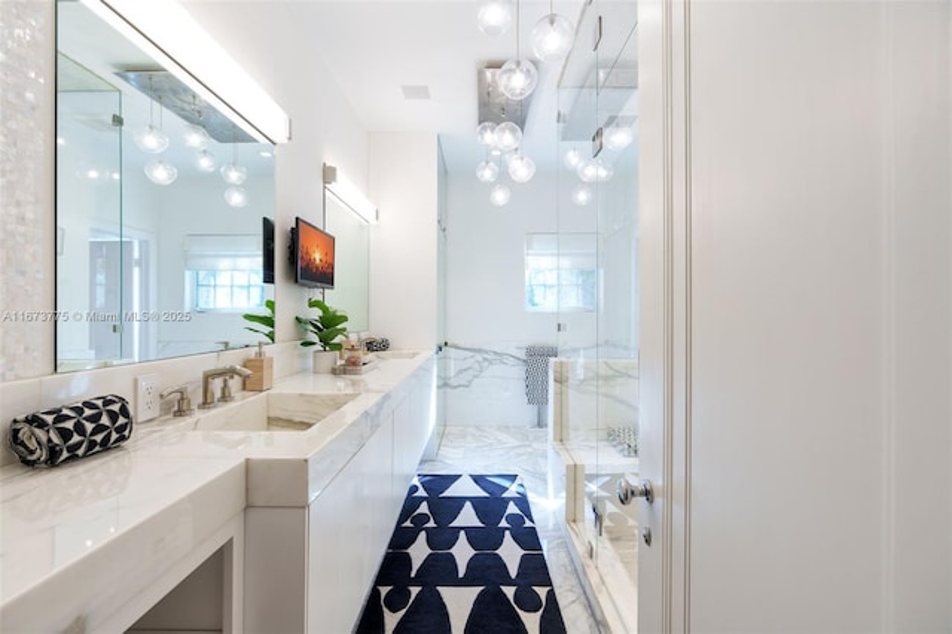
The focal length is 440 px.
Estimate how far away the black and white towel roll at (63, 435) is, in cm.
85.6
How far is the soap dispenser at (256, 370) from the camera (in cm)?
170.3
